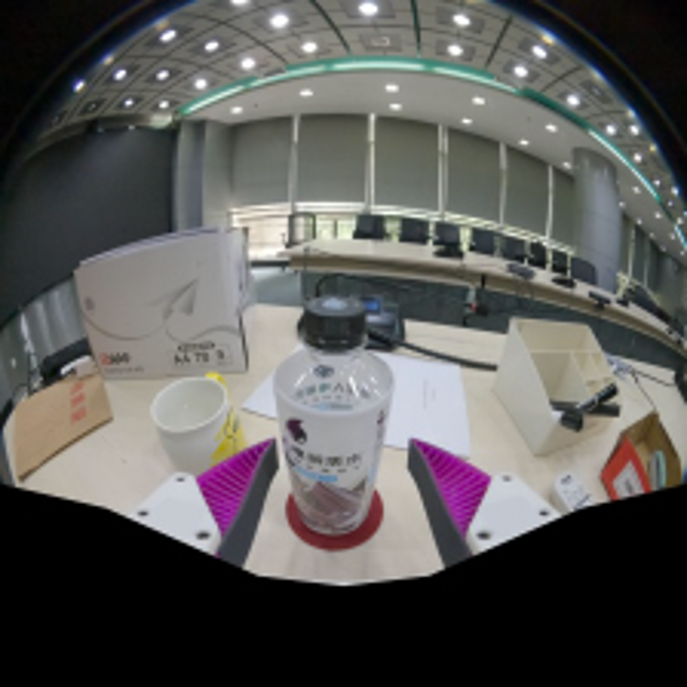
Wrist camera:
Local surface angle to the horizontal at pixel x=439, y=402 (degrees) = 0
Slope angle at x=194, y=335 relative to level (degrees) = 86
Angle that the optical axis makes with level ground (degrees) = 27
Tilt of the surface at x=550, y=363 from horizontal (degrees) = 87
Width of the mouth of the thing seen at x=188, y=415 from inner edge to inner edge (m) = 0.08
